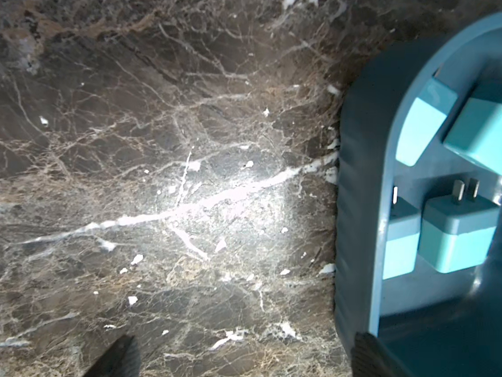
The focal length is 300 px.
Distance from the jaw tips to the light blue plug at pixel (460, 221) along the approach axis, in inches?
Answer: Approximately 4.1 inches.
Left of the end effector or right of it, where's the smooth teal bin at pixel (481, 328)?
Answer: Right.
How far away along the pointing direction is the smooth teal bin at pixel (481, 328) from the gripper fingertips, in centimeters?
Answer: Approximately 10.9 centimeters.
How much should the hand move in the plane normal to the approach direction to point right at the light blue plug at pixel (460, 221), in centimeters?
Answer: Right by 14.5 centimeters, down by 2.6 centimeters.
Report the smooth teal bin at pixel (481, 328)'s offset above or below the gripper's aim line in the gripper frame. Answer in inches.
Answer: Down by 5.2 inches.
